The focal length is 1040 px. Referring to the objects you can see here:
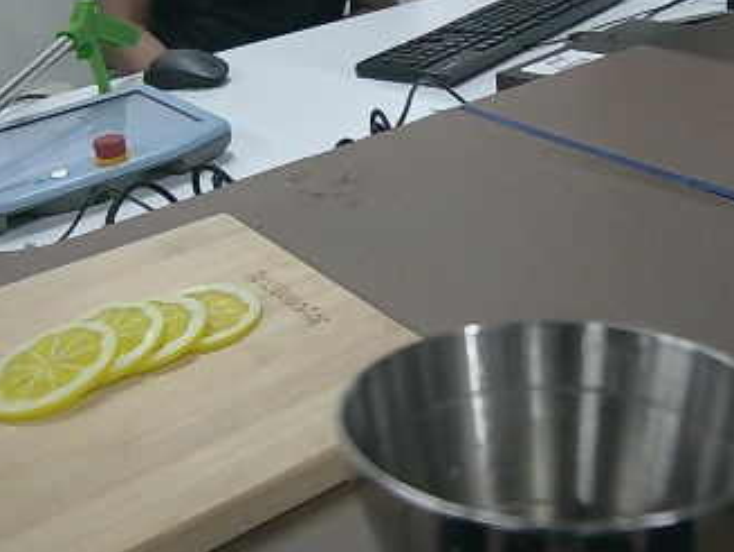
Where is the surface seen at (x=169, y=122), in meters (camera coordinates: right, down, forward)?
(-0.198, -0.155, 1.065)

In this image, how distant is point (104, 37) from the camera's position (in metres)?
1.256

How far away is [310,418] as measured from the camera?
1.367 ft

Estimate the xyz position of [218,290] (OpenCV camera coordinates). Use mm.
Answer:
(-71, 7, 516)

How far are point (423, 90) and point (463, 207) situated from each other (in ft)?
1.922

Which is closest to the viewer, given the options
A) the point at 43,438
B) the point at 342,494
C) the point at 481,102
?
the point at 342,494

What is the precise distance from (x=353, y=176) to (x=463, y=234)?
122mm

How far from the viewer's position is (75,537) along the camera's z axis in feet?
1.225

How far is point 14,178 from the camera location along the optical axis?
97.1 cm

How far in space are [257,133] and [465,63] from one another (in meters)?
0.260

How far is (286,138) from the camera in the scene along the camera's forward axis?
1076 mm

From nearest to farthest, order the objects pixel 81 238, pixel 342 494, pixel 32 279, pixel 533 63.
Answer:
pixel 342 494, pixel 32 279, pixel 81 238, pixel 533 63

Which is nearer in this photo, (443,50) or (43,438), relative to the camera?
(43,438)

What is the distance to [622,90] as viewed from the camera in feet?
2.569

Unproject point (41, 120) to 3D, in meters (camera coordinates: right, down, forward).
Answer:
(-0.339, -0.165, 1.121)

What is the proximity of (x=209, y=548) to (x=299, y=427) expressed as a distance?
57mm

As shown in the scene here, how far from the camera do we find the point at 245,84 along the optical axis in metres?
1.272

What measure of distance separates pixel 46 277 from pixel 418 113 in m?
0.616

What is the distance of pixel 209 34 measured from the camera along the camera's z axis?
1.712 m

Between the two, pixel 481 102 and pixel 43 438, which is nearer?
pixel 43 438

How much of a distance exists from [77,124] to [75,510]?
2.527 feet

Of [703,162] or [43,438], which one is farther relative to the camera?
[703,162]

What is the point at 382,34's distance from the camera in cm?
141.0
